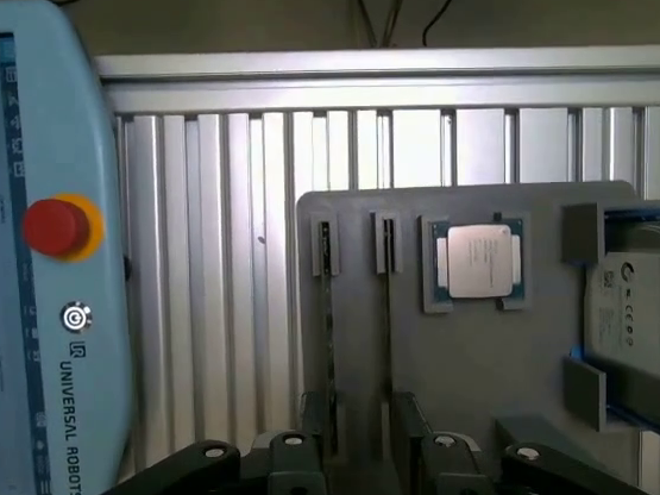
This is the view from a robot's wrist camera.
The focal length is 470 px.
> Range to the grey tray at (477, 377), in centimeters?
Maybe 29 centimeters.
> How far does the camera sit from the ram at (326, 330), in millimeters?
It's about 281 millimeters away.
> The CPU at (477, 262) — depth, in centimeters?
I'd say 28 centimeters.
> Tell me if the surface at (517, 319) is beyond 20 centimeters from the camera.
yes
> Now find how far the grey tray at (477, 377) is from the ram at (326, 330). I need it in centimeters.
I'd say 10 centimeters.
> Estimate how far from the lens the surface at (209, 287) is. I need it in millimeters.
Close to 299 millimeters.
